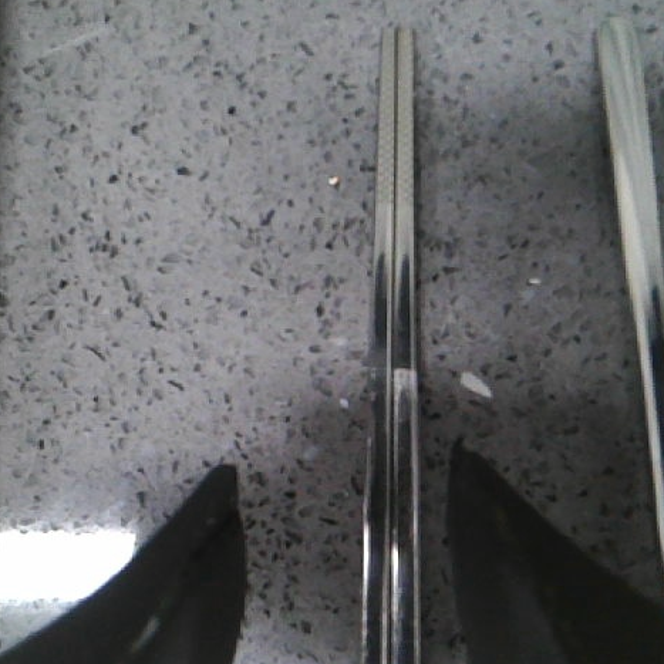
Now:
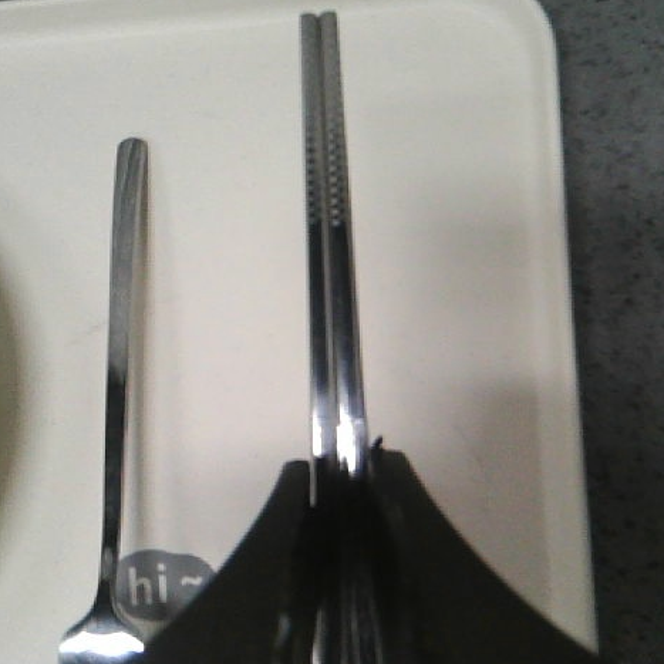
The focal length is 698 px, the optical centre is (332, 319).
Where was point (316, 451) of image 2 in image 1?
moved
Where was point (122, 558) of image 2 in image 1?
out of view
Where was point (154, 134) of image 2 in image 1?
out of view
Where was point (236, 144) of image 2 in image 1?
out of view
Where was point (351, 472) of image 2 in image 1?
on the gripper
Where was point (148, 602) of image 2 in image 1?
out of view
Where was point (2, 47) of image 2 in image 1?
out of view
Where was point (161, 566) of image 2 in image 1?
out of view
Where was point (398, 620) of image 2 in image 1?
on the gripper
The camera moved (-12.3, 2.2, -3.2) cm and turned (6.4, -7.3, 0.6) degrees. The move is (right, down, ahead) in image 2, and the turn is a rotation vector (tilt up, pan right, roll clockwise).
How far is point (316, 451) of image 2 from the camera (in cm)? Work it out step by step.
In image 1: it moved, so can't triangulate
Depth by eye ~ 11.1 cm
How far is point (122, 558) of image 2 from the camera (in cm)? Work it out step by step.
In image 1: out of view, so can't triangulate
Depth by eye ~ 20.1 cm
